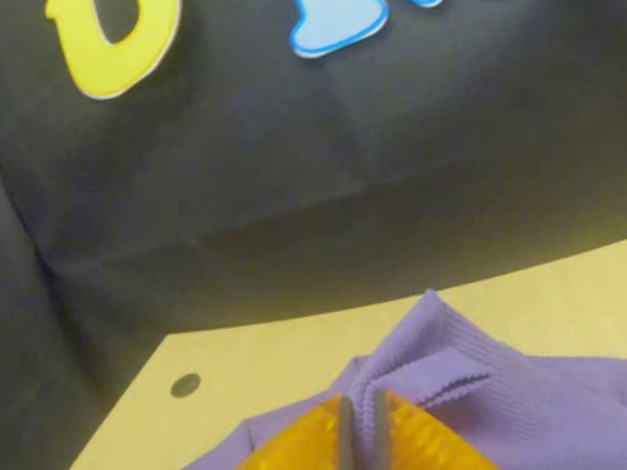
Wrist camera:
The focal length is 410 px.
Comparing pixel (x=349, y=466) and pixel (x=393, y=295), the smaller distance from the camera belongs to pixel (x=349, y=466).
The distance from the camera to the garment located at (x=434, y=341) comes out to 17 centimetres.
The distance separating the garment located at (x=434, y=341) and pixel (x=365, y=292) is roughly 37 centimetres.
